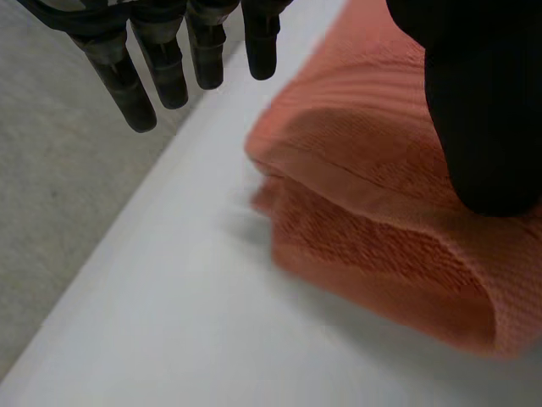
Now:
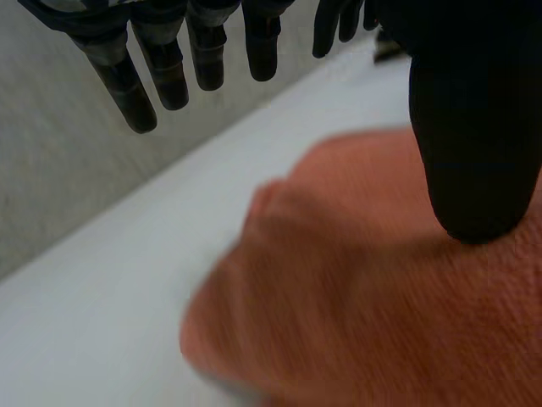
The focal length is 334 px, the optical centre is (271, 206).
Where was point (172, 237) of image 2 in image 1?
[228, 159]
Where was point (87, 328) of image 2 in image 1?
[179, 267]
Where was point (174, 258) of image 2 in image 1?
[240, 172]
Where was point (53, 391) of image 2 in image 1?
[172, 328]
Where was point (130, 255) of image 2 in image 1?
[191, 193]
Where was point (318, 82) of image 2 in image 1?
out of view
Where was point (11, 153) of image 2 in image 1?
[37, 142]
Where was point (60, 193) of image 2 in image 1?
[99, 170]
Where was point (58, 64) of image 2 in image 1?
[42, 31]
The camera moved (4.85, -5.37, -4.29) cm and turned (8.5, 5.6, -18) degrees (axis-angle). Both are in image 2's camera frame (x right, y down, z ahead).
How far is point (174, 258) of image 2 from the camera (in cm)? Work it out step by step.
Match in image 1: (240, 172)
Lens distortion: small
Corrected for the turn = (240, 172) rotated by (-8.5, -5.6, 18) degrees = (212, 208)
Shift in y = 208 - 258 = -50 px
Pixels from centre = 208 - 206 = 2 px
Depth = (focal length · move down - pixels from centre · move ahead) / shift = (334 · (-5.37) - 2 · (-4.29)) / (-50) = (-1793.58 - (-8.58)) / (-50) = -1785 / (-50) = 35.7 cm
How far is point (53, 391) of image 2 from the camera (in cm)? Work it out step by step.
Match in image 1: (172, 328)
Lens distortion: small
Corrected for the turn = (172, 328) rotated by (-8.5, -5.6, 18) degrees = (83, 346)
Shift in y = 346 - 391 = -45 px
Pixels from centre = 346 - 206 = 140 px
Depth = (focal length · move down - pixels from centre · move ahead) / shift = (334 · (-5.37) - 140 · (-4.29)) / (-45) = (-1793.58 - (-600.6)) / (-45) = -1192.98 / (-45) = 26.5 cm
